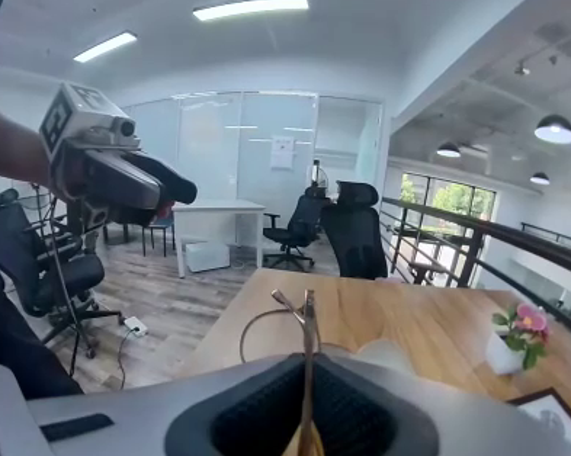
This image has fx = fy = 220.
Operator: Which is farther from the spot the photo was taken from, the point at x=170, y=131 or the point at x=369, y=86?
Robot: point at x=170, y=131
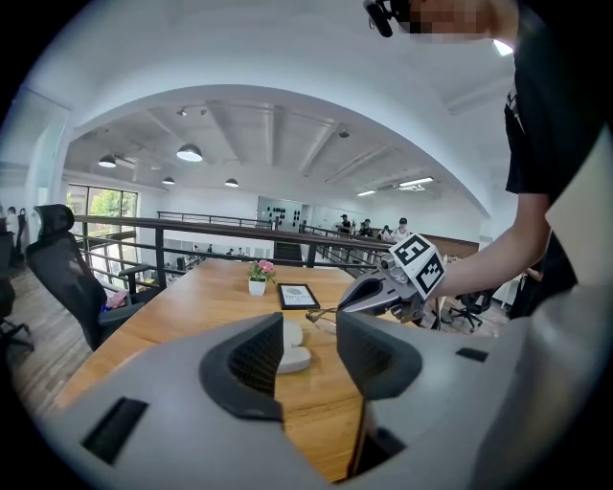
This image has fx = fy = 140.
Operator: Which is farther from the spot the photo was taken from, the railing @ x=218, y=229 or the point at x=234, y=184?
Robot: point at x=234, y=184
